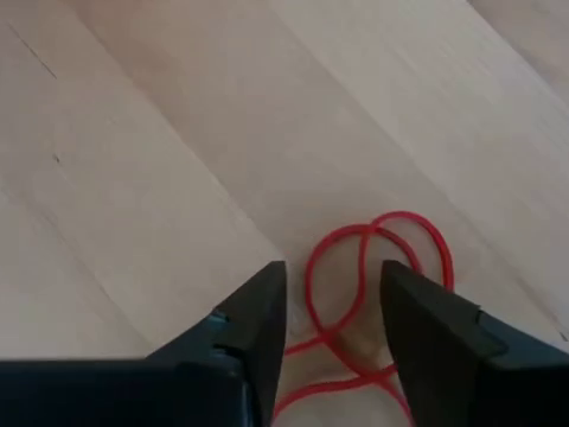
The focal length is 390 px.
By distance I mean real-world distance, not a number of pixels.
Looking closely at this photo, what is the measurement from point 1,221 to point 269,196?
3.44 inches

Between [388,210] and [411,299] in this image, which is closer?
[411,299]

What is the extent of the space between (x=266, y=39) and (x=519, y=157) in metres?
0.086

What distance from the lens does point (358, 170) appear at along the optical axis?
116 millimetres

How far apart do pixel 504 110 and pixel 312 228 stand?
0.223ft

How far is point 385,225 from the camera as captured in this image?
0.374ft

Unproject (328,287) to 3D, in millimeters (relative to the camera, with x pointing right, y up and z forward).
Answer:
(13, -22, 115)

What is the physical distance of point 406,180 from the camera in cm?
11.4

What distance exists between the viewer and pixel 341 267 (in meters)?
0.115

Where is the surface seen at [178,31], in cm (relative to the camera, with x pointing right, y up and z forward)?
(-3.4, 5.9, 12.6)

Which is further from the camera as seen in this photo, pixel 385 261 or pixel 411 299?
pixel 385 261

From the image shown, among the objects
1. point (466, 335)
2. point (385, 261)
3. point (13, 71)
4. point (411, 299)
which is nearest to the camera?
point (466, 335)

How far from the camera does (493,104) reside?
113 mm

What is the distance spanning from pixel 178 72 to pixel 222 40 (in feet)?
0.057

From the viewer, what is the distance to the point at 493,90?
114 mm

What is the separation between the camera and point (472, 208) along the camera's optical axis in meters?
0.112

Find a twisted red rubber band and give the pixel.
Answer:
[373,273]

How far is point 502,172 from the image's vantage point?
11.1 cm
